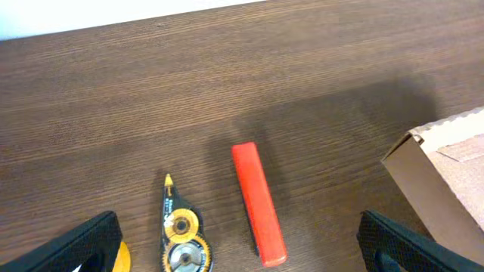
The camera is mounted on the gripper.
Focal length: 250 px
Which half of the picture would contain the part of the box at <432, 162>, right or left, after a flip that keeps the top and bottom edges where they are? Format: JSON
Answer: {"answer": "left"}
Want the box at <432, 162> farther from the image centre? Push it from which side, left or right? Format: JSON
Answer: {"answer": "left"}
